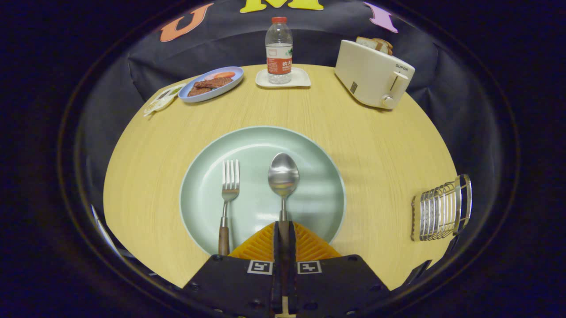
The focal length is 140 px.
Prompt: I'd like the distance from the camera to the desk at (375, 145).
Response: About 22.3 cm

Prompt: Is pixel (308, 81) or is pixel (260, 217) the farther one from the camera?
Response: Pixel (308, 81)

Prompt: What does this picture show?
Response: A gripper reaches over a round-looking wooden table set with a green plate, a fork and a spoon, with a toaster, a bottle, a plate of food and a wire basket around it.

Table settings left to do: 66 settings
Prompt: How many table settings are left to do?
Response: There are 66 settings left to do.

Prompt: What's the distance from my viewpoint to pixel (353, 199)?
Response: About 17.3 cm

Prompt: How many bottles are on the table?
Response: There is one bottle on the table.

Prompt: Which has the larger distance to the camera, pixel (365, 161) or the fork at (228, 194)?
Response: Pixel (365, 161)

